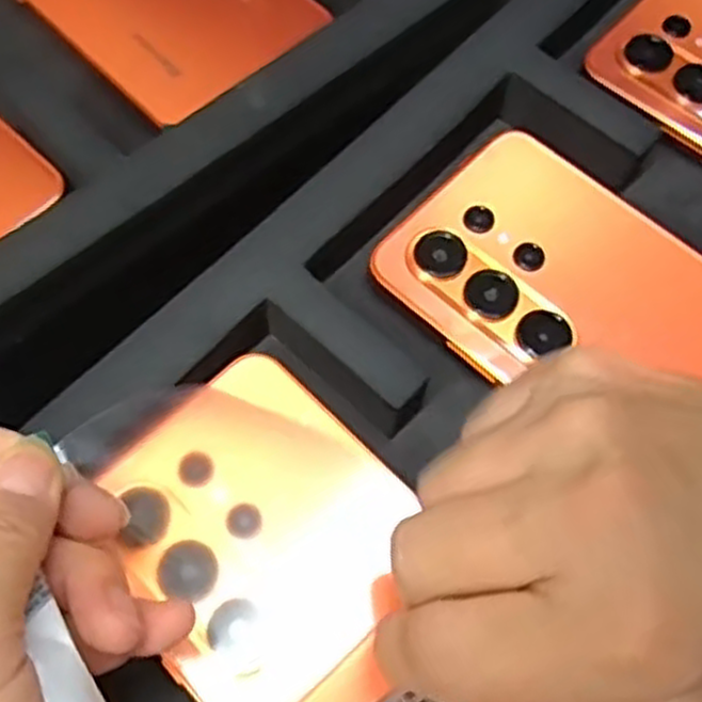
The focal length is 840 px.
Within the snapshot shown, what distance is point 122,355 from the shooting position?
0.227 metres

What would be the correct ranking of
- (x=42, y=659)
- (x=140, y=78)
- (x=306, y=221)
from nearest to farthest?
(x=42, y=659)
(x=306, y=221)
(x=140, y=78)

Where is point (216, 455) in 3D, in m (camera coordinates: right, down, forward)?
(-0.038, 0.029, 0.235)

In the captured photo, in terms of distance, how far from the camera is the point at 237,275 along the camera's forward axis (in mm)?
241

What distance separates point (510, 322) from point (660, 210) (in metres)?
0.079

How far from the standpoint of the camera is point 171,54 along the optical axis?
0.288m

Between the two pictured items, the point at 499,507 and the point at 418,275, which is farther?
the point at 418,275

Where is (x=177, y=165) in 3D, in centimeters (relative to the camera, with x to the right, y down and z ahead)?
(-5.4, -5.7, 25.5)

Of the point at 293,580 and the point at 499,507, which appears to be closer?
the point at 499,507

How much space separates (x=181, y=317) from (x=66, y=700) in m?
0.107

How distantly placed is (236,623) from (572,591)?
0.307 ft

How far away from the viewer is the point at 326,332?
0.239m

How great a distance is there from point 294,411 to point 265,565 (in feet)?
0.144

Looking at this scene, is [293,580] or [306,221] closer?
[293,580]

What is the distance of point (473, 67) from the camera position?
276 millimetres

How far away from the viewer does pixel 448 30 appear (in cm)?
29.2

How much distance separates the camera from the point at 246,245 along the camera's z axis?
247 mm

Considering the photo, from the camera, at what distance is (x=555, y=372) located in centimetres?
19.1

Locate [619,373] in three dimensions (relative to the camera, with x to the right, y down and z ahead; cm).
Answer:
(5.9, 0.5, 18.9)

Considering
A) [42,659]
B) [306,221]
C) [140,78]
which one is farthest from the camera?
[140,78]

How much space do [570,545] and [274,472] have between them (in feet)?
0.310

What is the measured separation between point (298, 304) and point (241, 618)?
0.087 metres

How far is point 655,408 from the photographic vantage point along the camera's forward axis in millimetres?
184
